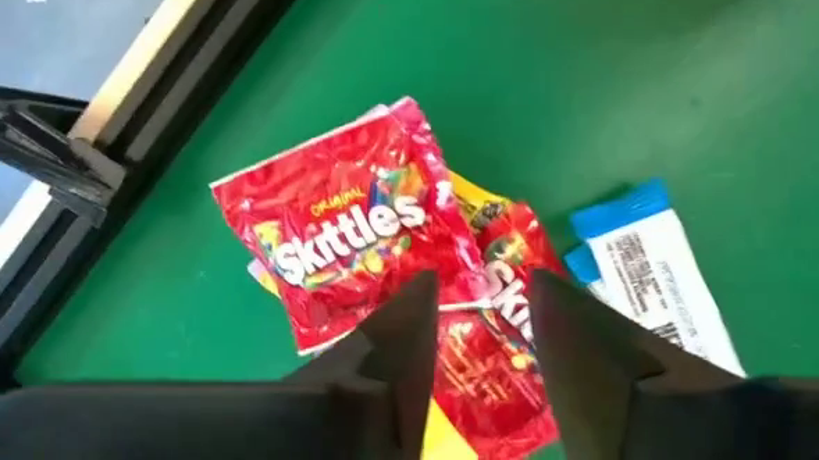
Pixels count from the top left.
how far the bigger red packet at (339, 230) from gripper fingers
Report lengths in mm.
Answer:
64
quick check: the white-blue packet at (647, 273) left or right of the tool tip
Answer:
right
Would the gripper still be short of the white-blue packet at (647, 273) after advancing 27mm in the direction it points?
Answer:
Yes
